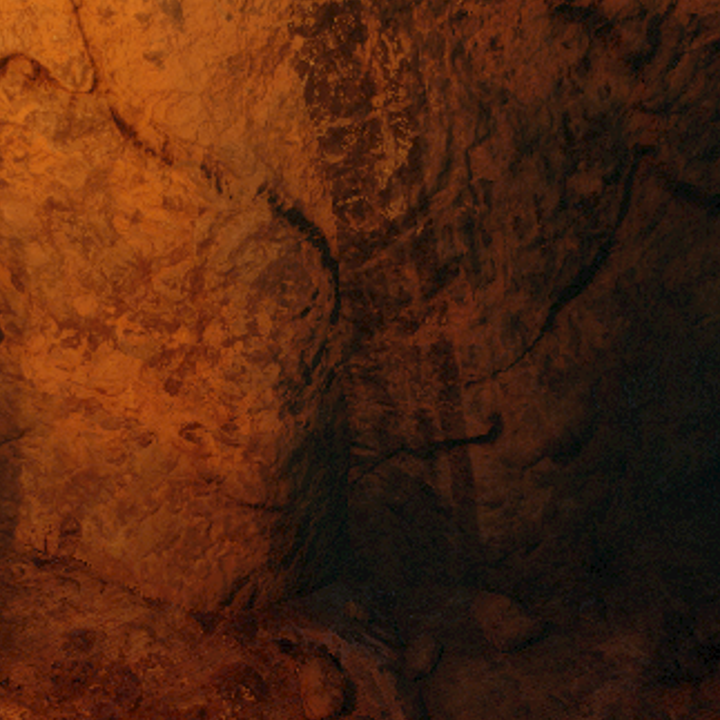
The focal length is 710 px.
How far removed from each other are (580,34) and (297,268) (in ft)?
5.16

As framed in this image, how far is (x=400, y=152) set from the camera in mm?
3214

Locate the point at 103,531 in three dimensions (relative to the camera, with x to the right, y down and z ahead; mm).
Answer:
(-1312, 879, 3444)

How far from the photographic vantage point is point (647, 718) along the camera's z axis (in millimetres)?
2925

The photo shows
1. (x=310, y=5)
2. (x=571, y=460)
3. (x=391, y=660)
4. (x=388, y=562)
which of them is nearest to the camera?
(x=310, y=5)

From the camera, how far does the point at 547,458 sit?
3.58m

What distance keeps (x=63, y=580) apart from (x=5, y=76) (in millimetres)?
2385

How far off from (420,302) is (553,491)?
1130mm

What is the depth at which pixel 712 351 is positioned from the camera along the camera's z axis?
13.7 feet

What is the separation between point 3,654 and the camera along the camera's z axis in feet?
9.91

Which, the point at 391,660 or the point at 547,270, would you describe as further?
the point at 547,270

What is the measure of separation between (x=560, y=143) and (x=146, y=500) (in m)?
2.57

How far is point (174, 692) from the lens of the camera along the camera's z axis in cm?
295

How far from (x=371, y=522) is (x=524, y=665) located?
115 cm

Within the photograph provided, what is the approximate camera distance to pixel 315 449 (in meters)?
3.62

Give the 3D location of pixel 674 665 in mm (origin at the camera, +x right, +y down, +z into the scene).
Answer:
(1303, 1303, 3161)

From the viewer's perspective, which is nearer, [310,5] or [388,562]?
[310,5]

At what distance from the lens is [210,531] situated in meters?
3.34

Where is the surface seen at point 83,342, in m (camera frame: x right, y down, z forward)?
(-1.38, -0.08, 3.39)

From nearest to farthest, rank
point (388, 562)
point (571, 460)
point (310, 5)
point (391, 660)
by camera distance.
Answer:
1. point (310, 5)
2. point (391, 660)
3. point (571, 460)
4. point (388, 562)

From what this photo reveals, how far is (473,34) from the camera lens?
320cm

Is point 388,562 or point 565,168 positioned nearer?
point 565,168

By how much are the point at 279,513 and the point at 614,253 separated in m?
2.09
